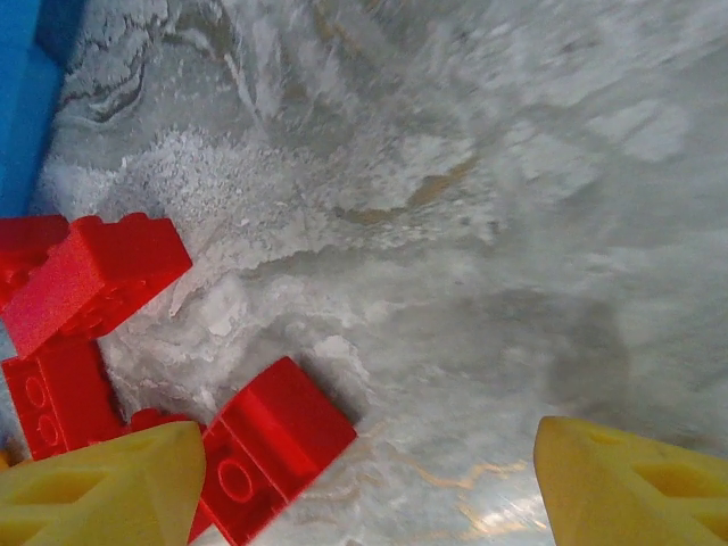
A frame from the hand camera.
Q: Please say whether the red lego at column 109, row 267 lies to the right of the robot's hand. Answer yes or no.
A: No.
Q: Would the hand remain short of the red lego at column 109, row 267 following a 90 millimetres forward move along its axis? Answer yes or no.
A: No.
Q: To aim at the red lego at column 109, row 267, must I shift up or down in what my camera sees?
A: Up.
